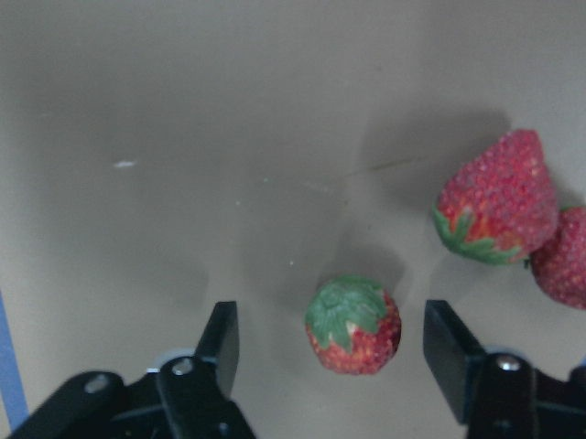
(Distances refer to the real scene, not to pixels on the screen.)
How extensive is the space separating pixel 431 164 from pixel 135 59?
0.09 meters

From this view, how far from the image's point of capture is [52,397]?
9.6 cm

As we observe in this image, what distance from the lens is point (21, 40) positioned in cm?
11.1

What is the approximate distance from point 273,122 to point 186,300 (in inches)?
2.91

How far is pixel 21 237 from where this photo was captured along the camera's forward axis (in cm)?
14.0

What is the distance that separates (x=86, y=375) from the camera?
102 millimetres

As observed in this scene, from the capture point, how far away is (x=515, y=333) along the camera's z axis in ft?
0.55

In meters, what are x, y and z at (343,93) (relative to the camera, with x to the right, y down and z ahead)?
(0.012, -0.035, 0.119)

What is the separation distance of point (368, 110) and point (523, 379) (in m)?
0.08

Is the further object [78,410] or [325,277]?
[325,277]

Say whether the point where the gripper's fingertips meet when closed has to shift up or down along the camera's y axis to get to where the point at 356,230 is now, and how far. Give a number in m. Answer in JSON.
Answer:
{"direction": "up", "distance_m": 0.035}

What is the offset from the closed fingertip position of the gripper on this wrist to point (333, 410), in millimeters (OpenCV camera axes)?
(3, 45, 28)

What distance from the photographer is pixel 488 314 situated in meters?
0.16

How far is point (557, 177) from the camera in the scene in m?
0.13

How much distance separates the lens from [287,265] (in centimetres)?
14.8

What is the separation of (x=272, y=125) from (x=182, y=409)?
77 mm

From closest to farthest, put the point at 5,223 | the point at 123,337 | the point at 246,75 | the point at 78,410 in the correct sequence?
the point at 78,410
the point at 246,75
the point at 5,223
the point at 123,337

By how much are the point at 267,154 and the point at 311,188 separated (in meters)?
0.02

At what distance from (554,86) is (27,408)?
0.23m

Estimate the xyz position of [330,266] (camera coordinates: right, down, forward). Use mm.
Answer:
(10, 17, 149)

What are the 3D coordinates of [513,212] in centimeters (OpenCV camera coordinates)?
(5.4, -0.1, 10.9)

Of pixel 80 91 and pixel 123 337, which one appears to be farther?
pixel 123 337

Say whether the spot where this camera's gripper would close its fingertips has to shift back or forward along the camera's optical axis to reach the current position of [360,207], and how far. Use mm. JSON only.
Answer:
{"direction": "back", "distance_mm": 22}

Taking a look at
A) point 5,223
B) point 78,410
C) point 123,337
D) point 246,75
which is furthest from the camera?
point 123,337

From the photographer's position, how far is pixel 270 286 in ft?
0.50

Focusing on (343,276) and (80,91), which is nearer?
(80,91)

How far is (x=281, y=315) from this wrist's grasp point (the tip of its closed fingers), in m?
0.02
